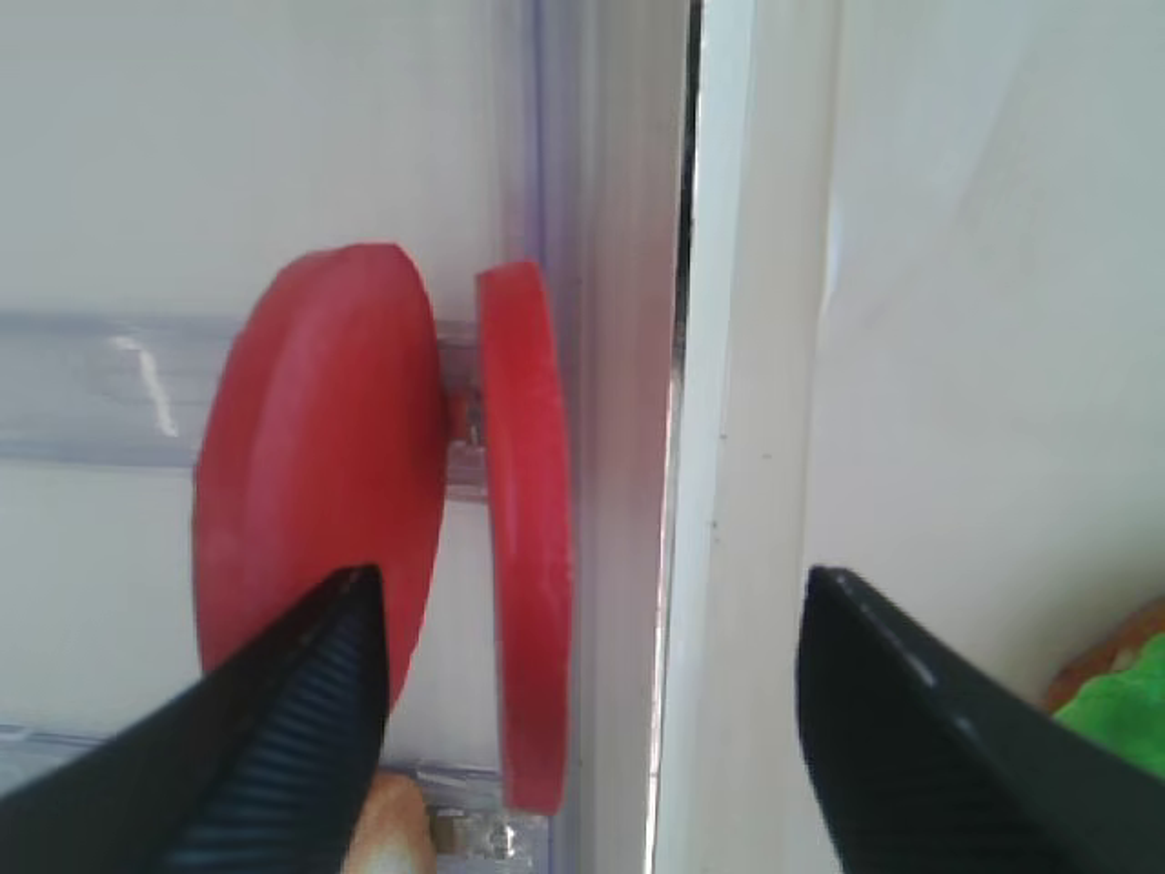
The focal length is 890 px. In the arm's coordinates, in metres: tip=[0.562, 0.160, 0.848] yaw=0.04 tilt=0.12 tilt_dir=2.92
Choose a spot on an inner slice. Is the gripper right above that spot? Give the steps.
Inner slice: pixel (525, 532)
Spot straight below the gripper: (592, 604)
Error right in the picture ≈ -0.006 m
Error up in the picture ≈ 0.019 m
Picture right, in the arm's axes = (cos(yaw), sin(yaw)) = (cos(0.04), sin(0.04)) = (0.999, 0.040)
Picture up, in the arm's axes = (-sin(yaw), cos(yaw)) = (-0.040, 0.999)
Move = error right × picture right + error up × picture up = -0.006 × (0.999, 0.040) + 0.019 × (-0.040, 0.999) = (-0.007, 0.019) m
Target = tip + move = (0.562, 0.160) + (-0.007, 0.019) = (0.555, 0.179) m
Length of the move = √((-0.007)² + 0.019²) = 0.02025 m
Lined up (within 0.02 m)? 0.02025 ≥ 0.02, so no
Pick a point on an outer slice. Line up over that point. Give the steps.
Outer slice: pixel (314, 477)
Spot straight below the gripper: (592, 604)
Error right in the picture ≈ -0.035 m
Error up in the picture ≈ 0.019 m
Picture right, in the arm's axes = (cos(yaw), sin(yaw)) = (cos(0.04), sin(0.04)) = (0.999, 0.040)
Picture up, in the arm's axes = (-sin(yaw), cos(yaw)) = (-0.040, 0.999)
Move = error right × picture right + error up × picture up = -0.035 × (0.999, 0.040) + 0.019 × (-0.040, 0.999) = (-0.036, 0.018) m
Target = tip + move = (0.562, 0.160) + (-0.036, 0.018) = (0.526, 0.178) m
Length of the move = √((-0.036)² + 0.018²) = 0.040 m
Lined up before the move (within 0.02 m)? 0.040 ≥ 0.02, so no
